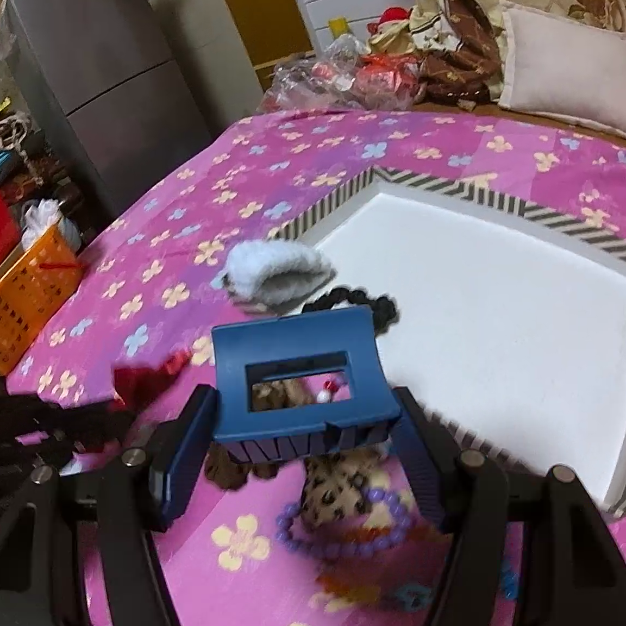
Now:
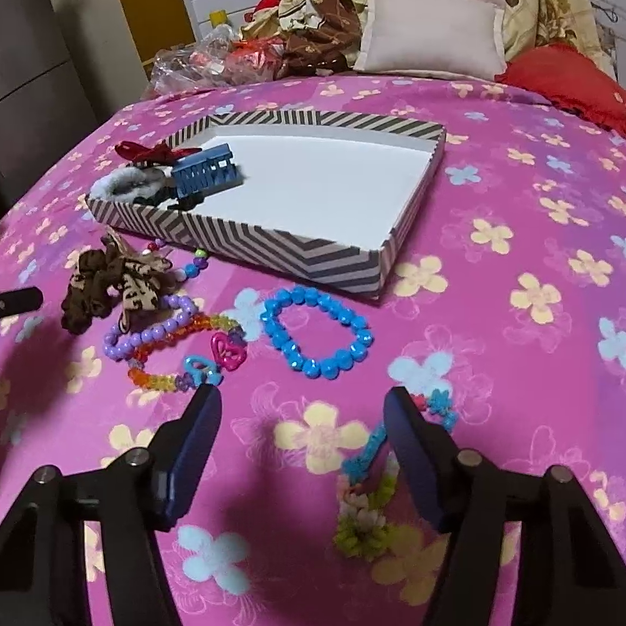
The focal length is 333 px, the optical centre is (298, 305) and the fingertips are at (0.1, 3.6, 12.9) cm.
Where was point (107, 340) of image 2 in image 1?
[280, 524]
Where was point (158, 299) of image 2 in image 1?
[362, 503]
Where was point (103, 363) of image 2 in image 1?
[271, 546]
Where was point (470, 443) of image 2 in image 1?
out of view
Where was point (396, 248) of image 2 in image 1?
out of view
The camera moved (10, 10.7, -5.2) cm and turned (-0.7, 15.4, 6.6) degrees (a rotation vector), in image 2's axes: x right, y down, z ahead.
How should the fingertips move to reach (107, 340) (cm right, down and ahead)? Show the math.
Same point in image 1: (280, 524)
Lens distortion: too large to triangulate
Estimated depth ≈ 21.6 cm
Right of the camera ≈ -14.1 cm
Down from the camera ≈ 2.6 cm
From the fingertips = (right, down, depth) - fingertips = (-14.1, 2.6, 21.6) - (0.1, 3.6, 12.9) = (-14.2, -1.0, 8.7) cm
If I closed now, would that point be between the fingertips? no
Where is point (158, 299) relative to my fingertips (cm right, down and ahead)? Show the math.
Same point in image 1: (362, 503)
Lens distortion: too large to triangulate
Estimated depth ≈ 22.6 cm
Right of the camera ≈ -10.2 cm
Down from the camera ≈ -0.4 cm
From the fingertips = (right, down, depth) - fingertips = (-10.2, -0.4, 22.6) - (0.1, 3.6, 12.9) = (-10.3, -4.0, 9.7) cm
If I closed now, would that point be between the fingertips? no
